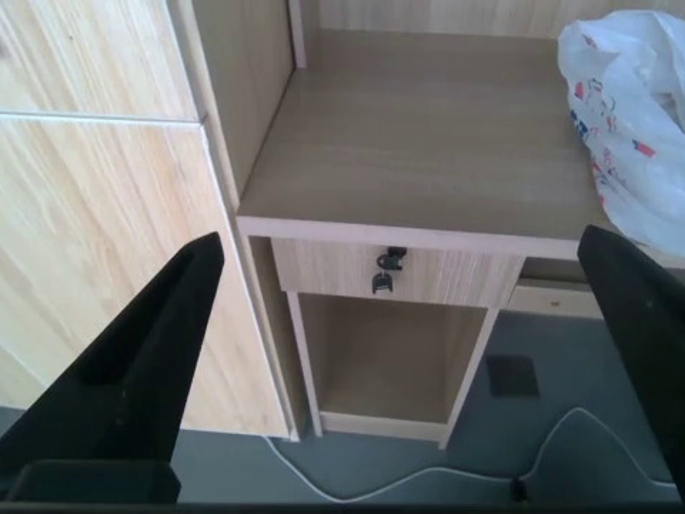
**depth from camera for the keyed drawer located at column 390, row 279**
About 55.2 centimetres

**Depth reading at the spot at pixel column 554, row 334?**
About 120.5 centimetres

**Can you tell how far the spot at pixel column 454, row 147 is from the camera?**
About 58.1 centimetres

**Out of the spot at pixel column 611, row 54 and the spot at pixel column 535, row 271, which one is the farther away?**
The spot at pixel column 535, row 271

